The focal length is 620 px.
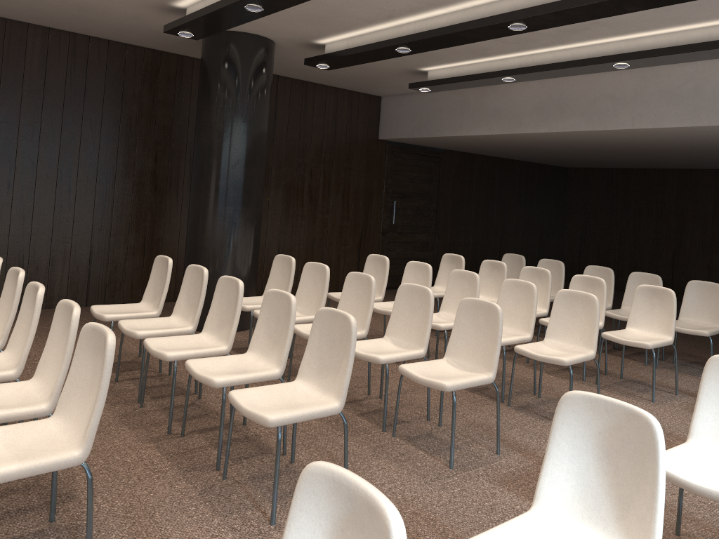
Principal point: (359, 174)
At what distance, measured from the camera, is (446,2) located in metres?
5.05

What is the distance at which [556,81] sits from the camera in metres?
7.49

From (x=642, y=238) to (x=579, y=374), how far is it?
23.5 feet

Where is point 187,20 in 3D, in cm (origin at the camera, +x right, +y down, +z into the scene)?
(-150, -135, 537)

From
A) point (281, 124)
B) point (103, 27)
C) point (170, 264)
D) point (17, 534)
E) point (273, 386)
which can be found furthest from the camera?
point (281, 124)

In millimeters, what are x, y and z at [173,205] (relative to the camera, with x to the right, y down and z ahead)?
(-2371, 401, 7827)

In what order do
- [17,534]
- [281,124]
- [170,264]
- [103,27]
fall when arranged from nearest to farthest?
[17,534] < [170,264] < [103,27] < [281,124]

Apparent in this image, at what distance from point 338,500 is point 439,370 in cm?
261

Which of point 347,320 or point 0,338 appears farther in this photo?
point 0,338

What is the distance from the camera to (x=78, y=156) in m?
7.10

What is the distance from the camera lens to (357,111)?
9.68m

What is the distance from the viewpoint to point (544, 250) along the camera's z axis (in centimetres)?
1294

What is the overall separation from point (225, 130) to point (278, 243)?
9.22 feet

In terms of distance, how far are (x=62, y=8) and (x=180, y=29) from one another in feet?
4.60

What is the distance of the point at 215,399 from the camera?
4381mm

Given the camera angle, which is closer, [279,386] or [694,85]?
[279,386]

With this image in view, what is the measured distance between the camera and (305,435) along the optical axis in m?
3.85

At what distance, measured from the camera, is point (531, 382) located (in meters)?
5.37

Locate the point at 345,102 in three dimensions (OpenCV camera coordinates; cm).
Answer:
(-21, -112, 954)

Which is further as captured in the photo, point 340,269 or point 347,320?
point 340,269

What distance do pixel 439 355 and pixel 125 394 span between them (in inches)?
119

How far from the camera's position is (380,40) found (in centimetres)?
601

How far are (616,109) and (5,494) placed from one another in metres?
6.42
